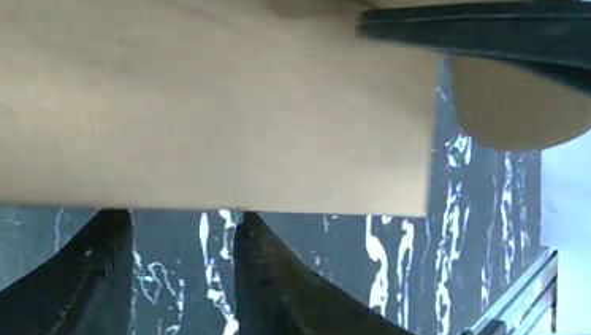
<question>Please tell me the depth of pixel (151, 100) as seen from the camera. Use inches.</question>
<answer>approximately 4.0 in</answer>
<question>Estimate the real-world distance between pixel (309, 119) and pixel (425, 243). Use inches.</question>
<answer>approximately 13.5 in</answer>
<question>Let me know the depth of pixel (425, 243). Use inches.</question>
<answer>approximately 18.4 in</answer>
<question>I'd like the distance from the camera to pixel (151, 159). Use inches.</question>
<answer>approximately 4.1 in</answer>
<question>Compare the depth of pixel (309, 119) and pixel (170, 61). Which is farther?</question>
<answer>pixel (309, 119)</answer>
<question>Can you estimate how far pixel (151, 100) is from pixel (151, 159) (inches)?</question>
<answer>approximately 0.4 in</answer>
